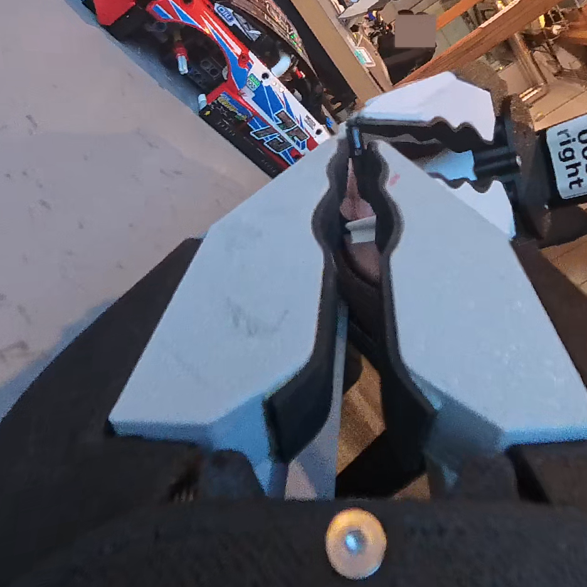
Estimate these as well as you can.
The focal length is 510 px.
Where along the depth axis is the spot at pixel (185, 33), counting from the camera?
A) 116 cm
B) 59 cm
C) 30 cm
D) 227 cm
C
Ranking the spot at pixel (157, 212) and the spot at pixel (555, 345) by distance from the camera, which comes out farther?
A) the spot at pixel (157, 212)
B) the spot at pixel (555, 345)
A
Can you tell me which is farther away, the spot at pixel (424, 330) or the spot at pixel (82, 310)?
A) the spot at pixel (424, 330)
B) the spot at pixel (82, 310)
B
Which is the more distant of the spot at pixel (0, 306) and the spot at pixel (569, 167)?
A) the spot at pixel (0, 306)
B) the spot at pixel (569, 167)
B
